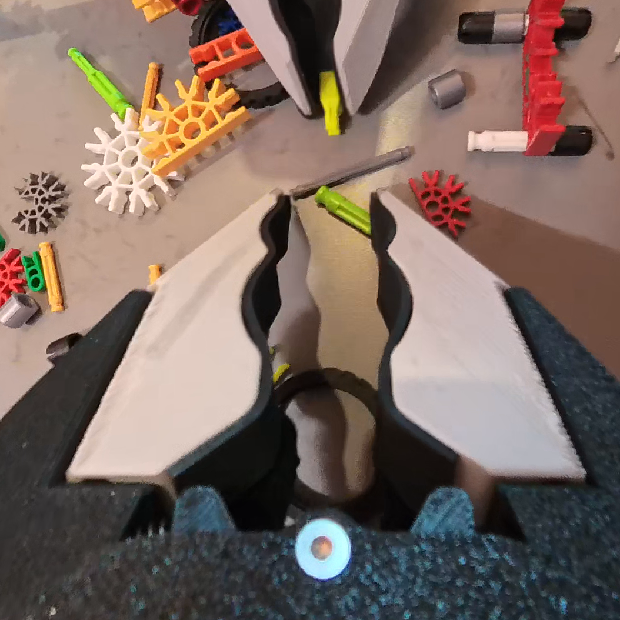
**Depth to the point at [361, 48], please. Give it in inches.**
4.9 inches

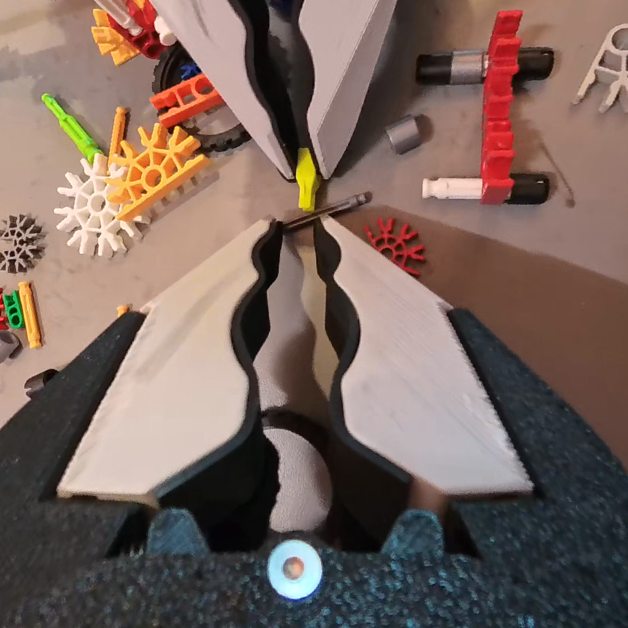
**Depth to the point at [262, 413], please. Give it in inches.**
6.1 inches

